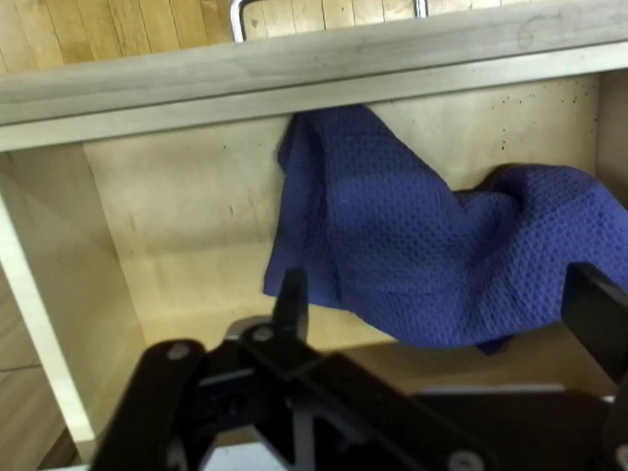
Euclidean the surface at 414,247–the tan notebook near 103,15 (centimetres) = not in frame
distance camera to the surface at 287,375 (centimetres) = 9.7
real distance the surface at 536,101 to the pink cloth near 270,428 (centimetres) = not in frame
distance the cloth near 407,242 to the surface at 56,74 (centimetres) = 19.3
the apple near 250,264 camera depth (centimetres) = not in view
spatial distance the surface at 361,272 to the surface at 358,140 (centimetres) = 8.0
